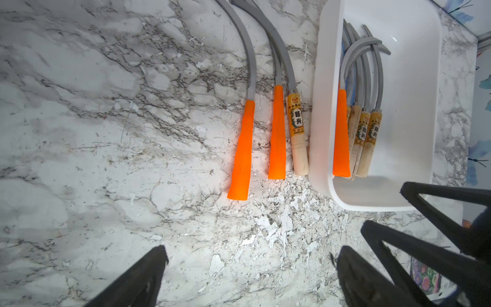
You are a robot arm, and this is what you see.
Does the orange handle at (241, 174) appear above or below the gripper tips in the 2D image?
The orange handle at (241, 174) appears above the gripper tips in the 2D image.
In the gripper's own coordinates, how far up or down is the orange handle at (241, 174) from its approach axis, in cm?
The TCP, moving up or down in the gripper's frame to center on the orange handle at (241, 174), needs to go 5 centimetres down.
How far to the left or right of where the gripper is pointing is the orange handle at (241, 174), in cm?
In the left-right direction, the orange handle at (241, 174) is displaced from the claw by 1 centimetre left.
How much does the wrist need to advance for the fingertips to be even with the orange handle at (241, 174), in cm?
The forward distance from the fingertips along the gripper's pointing direction to the orange handle at (241, 174) is 15 centimetres.
